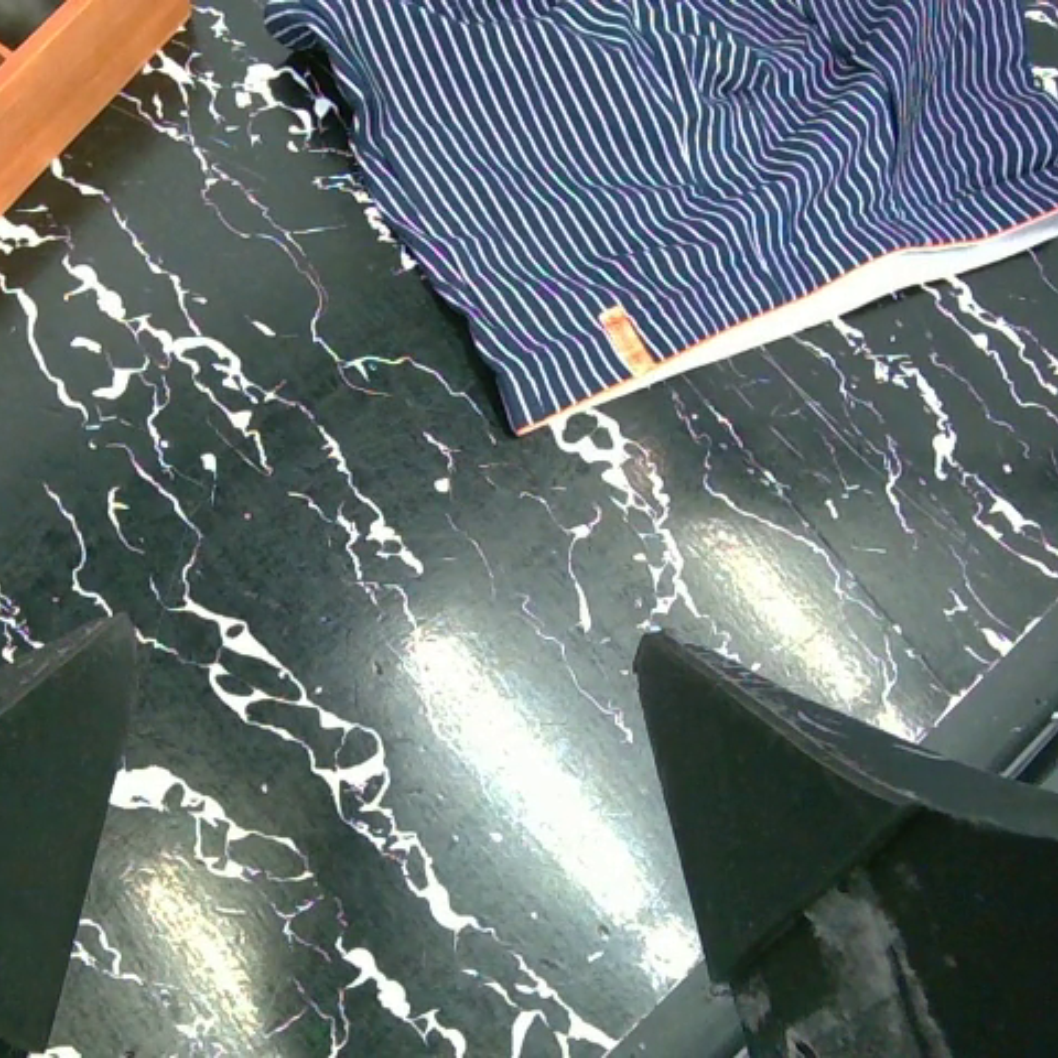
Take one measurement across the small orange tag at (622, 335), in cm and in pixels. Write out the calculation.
True size ≈ 2.9 cm
Opposite edges: (607, 310), (644, 370)
Size in the image = sqrt((644 - 607)^2 + (370 - 310)^2) = 70 px
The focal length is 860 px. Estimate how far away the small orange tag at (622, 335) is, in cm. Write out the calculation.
Distance = focal length * true size / size in the image = 860 * 2.9 / 70 = 35.6 cm
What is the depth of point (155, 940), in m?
0.291
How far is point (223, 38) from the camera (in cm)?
37.3
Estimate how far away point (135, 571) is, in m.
0.317
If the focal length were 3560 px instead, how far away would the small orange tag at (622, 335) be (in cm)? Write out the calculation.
Distance = focal length * true size / size in the image = 3560 * 2.9 / 70 = 147.5 cm
